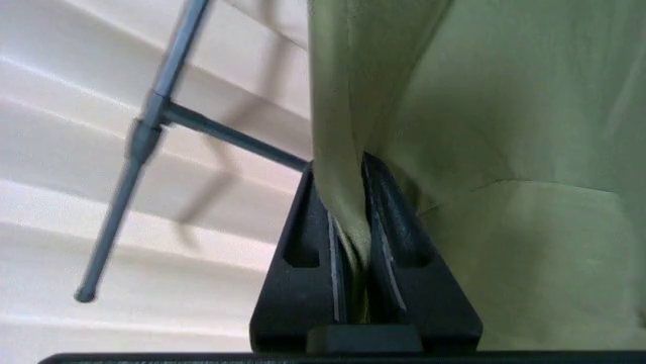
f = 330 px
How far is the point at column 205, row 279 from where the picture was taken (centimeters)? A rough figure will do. 73
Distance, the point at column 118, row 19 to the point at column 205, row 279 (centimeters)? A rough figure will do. 52
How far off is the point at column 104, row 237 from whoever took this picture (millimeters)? 436
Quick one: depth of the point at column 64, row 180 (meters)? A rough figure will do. 0.51
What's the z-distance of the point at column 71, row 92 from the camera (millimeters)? 472
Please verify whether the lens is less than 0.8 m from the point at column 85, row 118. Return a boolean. True
